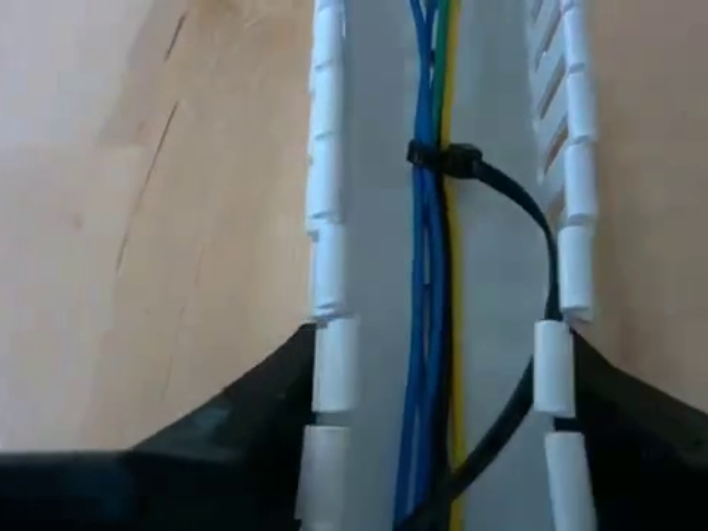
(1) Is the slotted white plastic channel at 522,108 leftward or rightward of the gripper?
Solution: Right
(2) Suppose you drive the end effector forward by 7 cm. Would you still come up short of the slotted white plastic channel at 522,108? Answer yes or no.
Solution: No
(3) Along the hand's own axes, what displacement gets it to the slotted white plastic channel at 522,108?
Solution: 2.6 cm to the right, 5.2 cm up, 3.6 cm forward
